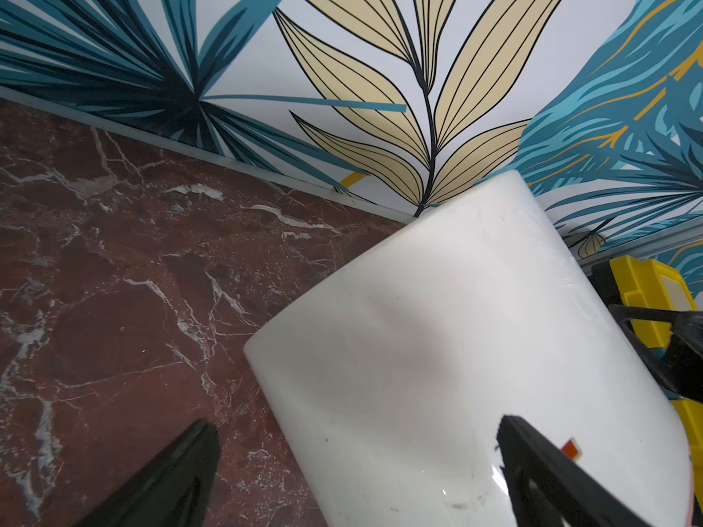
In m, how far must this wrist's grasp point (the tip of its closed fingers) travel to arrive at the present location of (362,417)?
0.045

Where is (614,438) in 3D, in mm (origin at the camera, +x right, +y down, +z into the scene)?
(124, 77, 136)

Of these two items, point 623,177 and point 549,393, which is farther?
point 623,177

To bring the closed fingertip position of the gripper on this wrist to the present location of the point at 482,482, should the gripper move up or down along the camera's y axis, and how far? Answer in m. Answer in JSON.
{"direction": "down", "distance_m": 0.034}

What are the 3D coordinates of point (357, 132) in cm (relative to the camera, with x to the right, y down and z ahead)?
(0.8, -15.0, 36.0)

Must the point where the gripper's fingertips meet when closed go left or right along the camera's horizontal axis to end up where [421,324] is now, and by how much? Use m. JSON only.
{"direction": "right", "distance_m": 0.029}

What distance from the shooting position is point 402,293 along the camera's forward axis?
13.0 cm

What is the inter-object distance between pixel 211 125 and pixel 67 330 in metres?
0.233

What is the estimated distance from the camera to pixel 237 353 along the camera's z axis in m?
0.297

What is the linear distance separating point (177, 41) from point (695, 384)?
51.7 cm

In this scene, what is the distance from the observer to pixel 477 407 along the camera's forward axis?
126 mm

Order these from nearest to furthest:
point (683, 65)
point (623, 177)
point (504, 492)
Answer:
point (504, 492) → point (683, 65) → point (623, 177)

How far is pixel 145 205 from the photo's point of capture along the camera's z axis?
0.302 m

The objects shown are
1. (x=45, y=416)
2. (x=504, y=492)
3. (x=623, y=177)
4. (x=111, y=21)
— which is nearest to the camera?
(x=504, y=492)

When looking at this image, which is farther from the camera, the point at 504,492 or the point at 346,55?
the point at 346,55

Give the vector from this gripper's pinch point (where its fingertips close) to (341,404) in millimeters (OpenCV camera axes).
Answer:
(-7, 13, 45)

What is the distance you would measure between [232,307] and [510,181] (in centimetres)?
27.2

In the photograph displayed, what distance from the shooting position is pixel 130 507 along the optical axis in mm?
62

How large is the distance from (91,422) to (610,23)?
1.795ft

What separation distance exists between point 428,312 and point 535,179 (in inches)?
17.30

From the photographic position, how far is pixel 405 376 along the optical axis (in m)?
0.132

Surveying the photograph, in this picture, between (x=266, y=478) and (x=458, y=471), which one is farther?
(x=266, y=478)

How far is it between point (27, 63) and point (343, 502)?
42.6 cm

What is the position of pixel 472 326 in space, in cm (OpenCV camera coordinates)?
(5.5, 2.7, 13.2)

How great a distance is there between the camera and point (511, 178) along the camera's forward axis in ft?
0.542

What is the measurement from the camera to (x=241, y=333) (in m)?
0.305

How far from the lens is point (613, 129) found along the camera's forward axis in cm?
37.6
